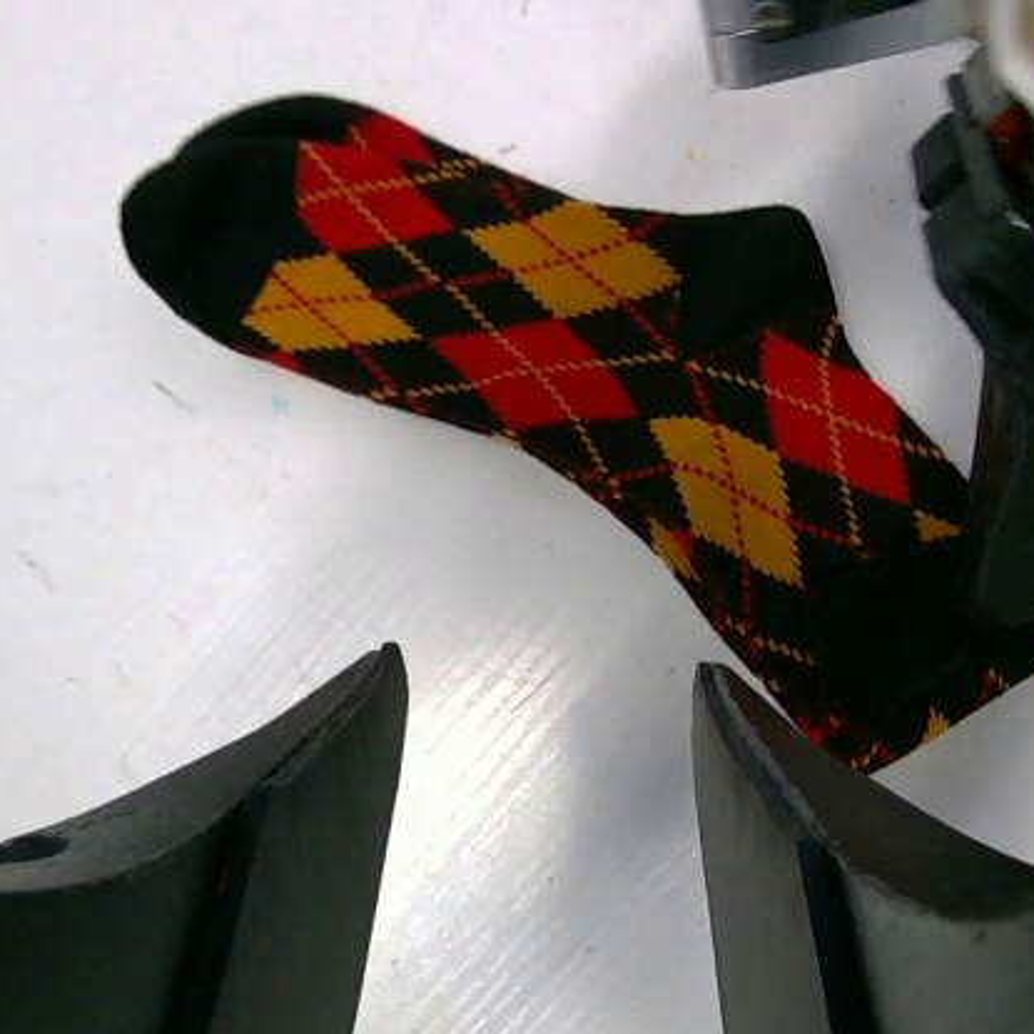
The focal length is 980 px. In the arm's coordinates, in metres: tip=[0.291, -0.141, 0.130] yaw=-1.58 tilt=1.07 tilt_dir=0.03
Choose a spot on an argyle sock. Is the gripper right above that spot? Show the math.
Argyle sock: pixel (666, 357)
Spot straight below the gripper: (601, 712)
Error right in the image ≈ 0.019 m
Error up in the image ≈ 0.098 m
Image right, in the arm's axes = (cos(yaw), sin(yaw)) = (cos(-1.58), sin(-1.58)) = (-0.009, -1.000)
Image up, in the arm's axes = (-sin(yaw), cos(yaw)) = (1.000, -0.009)
Move = error right × image right + error up × image up = 0.019 × (-0.009, -1.000) + 0.098 × (1.000, -0.009) = (0.098, -0.020) m
Goal = tip + move = (0.291, -0.141) + (0.098, -0.020) = (0.389, -0.161) m
Length of the move = √(0.098² + (-0.020)²) = 0.100 m
Lined up (within 0.02 m)? 0.100 ≥ 0.02, so no
